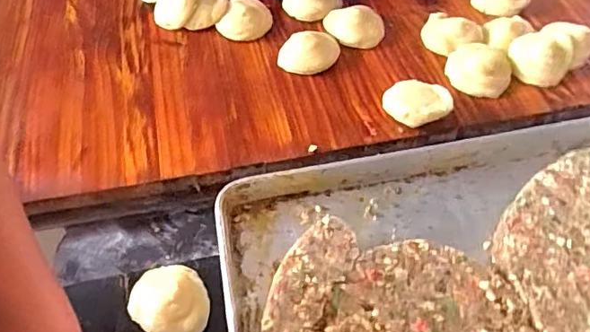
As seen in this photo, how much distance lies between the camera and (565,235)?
21.77 inches

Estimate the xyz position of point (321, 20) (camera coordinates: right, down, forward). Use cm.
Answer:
(4.0, -22.4, 78.2)

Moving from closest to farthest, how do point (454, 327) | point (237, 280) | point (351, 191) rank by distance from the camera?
point (454, 327), point (237, 280), point (351, 191)

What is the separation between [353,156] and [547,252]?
22.4 centimetres

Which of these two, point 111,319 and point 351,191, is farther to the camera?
point 351,191

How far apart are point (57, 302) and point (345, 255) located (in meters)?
0.28

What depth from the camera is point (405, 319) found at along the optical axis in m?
0.50

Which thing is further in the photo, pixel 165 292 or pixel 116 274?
pixel 116 274

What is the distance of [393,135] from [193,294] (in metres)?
0.31

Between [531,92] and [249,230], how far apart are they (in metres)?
0.42

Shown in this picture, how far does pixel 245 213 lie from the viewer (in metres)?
0.62

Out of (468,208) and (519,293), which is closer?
(519,293)

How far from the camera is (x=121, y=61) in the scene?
735 millimetres

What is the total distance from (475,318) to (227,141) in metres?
0.34

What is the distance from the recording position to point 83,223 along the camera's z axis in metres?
0.63

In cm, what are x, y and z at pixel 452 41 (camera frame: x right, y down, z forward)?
(22.1, -17.7, 73.2)

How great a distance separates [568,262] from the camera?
0.54m

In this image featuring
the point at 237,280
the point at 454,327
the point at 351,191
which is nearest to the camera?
the point at 454,327

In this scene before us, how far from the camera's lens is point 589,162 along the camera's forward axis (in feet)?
1.97

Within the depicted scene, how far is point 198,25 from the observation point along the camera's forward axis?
770mm

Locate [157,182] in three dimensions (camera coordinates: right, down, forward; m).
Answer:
(-0.169, 0.020, 0.625)

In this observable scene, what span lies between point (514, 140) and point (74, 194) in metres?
0.54

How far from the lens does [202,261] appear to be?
600mm
